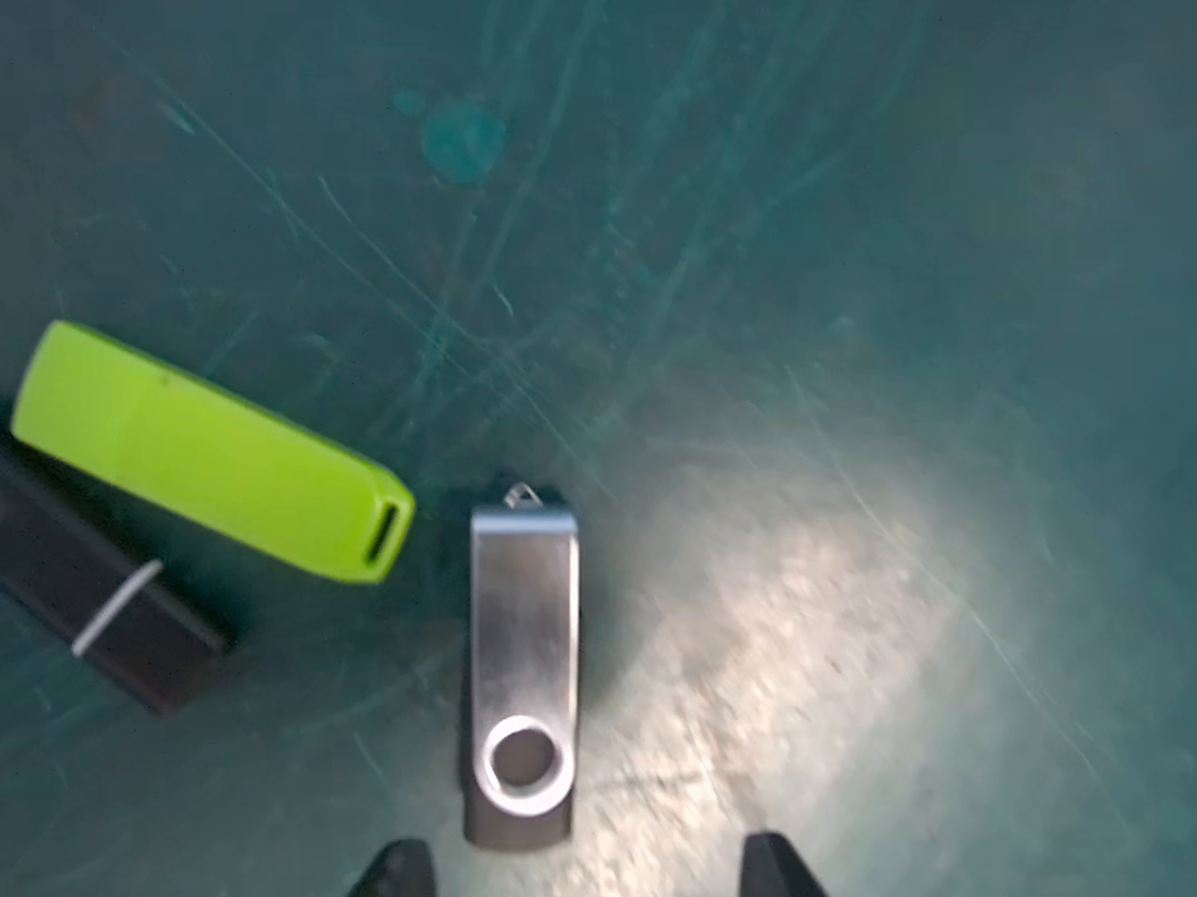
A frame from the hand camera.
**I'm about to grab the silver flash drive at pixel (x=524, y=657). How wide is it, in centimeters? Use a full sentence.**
The silver flash drive at pixel (x=524, y=657) is approximately 1.9 centimeters in width.

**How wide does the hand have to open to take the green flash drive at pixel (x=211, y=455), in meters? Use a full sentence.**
The true width of the green flash drive at pixel (x=211, y=455) is 0.019 meters.

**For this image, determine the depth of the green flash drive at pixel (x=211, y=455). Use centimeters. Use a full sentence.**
The green flash drive at pixel (x=211, y=455) sits 10.7 centimeters from the camera.

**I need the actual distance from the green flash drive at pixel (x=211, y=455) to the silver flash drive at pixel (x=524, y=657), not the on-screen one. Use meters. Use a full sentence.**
The straight-line distance between the green flash drive at pixel (x=211, y=455) and the silver flash drive at pixel (x=524, y=657) is 0.057 meters.

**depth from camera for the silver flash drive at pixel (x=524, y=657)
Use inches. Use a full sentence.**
Relative to the camera, the silver flash drive at pixel (x=524, y=657) sits at a depth of 4.6 inches.

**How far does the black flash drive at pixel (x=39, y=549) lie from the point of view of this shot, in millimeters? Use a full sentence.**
The distance from the camera to the black flash drive at pixel (x=39, y=549) is 106 millimeters.

